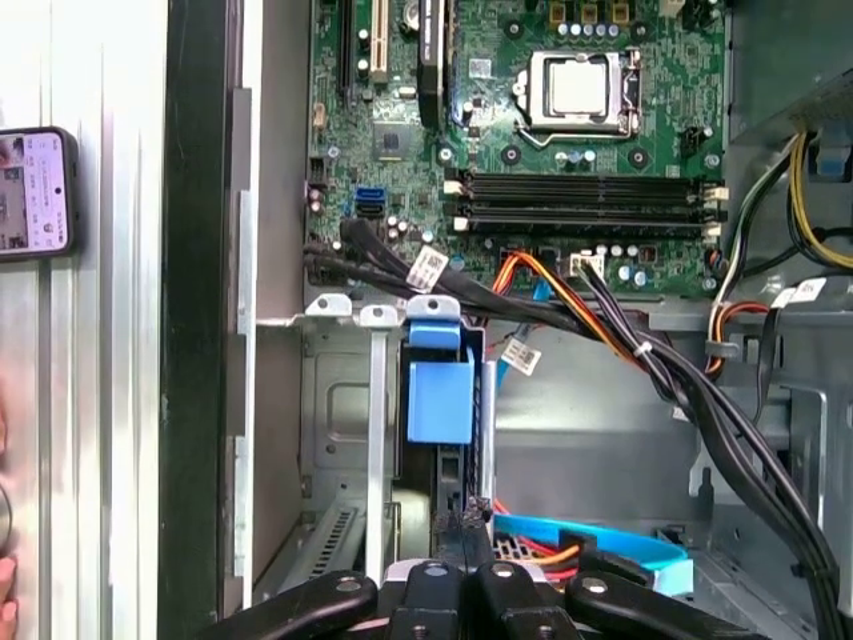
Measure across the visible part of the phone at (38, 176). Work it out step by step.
Actual span ~ 7.9 cm
Opposite edges: (38, 127), (38, 255)
Span in pixels = 255 - 127 = 128 px
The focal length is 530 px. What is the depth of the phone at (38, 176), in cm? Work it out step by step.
Depth = focal length * actual span / span in pixels = 530 * 7.9 / 128 = 32.7 cm
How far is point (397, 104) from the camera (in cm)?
31.2
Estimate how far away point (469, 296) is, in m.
0.25
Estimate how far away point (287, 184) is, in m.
0.28
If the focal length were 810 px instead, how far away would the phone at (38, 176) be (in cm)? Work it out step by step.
Depth = focal length * actual span / span in pixels = 810 * 7.9 / 128 = 50.0 cm
